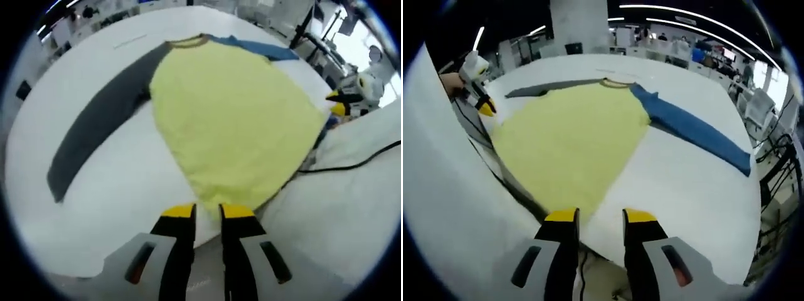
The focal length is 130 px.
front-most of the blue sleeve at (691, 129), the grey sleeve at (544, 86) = The blue sleeve.
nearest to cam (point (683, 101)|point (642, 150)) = Point (642, 150).
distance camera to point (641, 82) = 0.438 m.
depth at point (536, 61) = 1.378 m.
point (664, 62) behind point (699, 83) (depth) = 0.299 m.
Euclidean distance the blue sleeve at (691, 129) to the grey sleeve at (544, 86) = 0.556 m.
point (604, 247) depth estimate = 0.124 m.
